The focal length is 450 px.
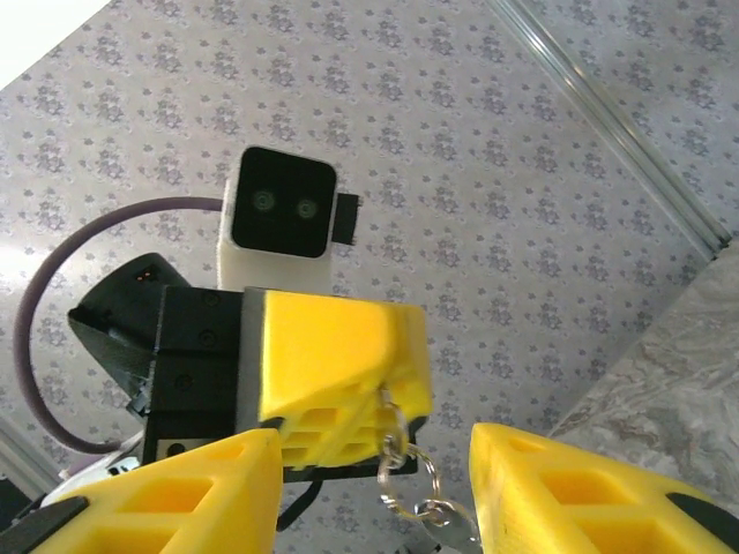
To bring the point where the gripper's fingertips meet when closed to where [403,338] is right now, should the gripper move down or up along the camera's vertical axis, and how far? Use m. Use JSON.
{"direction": "up", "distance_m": 0.021}

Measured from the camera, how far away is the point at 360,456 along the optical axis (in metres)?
0.141

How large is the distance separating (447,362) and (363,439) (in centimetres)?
61.7

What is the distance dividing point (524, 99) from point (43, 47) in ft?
2.479

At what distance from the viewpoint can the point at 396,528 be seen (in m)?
0.715

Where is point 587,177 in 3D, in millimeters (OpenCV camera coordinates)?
(366, -170, 760)

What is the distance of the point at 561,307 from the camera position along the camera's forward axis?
2.466 feet

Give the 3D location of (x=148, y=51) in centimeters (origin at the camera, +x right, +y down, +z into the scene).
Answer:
(-34.4, -34.9, 68.9)

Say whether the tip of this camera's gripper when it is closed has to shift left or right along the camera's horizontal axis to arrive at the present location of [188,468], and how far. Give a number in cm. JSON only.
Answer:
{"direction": "left", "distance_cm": 3.1}

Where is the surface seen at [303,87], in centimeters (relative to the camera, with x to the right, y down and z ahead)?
(-10.8, -30.3, 71.4)

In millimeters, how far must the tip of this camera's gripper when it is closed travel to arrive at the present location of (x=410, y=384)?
23

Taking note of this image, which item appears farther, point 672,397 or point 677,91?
point 677,91

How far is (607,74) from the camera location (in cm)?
70.7

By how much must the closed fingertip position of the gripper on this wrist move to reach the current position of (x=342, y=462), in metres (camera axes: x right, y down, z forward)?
(-0.010, 0.022, 0.047)

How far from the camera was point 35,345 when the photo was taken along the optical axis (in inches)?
26.13

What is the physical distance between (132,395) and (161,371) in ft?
0.391

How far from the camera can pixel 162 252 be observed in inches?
26.99

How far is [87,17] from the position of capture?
0.680 metres

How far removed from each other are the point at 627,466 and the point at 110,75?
82.5 centimetres

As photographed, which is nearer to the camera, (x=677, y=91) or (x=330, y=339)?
(x=330, y=339)

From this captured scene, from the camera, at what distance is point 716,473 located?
43.0 cm

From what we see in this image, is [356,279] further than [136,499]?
Yes

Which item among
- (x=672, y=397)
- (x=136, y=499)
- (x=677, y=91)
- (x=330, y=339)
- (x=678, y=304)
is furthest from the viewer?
(x=678, y=304)

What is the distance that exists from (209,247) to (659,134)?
0.732 m

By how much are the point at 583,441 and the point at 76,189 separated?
0.811 metres

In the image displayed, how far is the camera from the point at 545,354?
0.747 m

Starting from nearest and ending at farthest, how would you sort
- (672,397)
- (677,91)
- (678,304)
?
(672,397) < (677,91) < (678,304)
